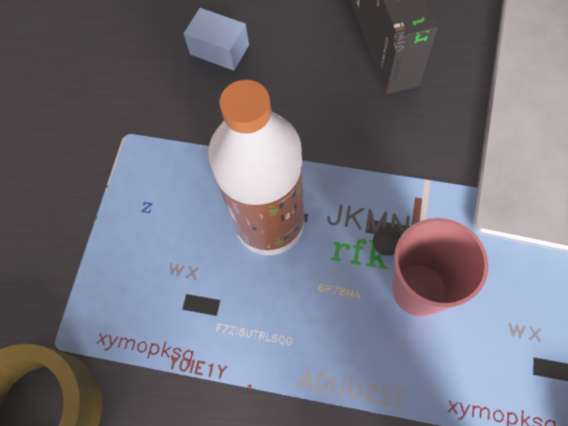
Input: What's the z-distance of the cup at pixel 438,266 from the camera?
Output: ~48.2 cm
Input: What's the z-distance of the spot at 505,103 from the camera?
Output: ~54.3 cm
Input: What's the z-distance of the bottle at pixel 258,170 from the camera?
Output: ~36.4 cm
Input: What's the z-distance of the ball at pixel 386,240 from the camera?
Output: ~48.1 cm
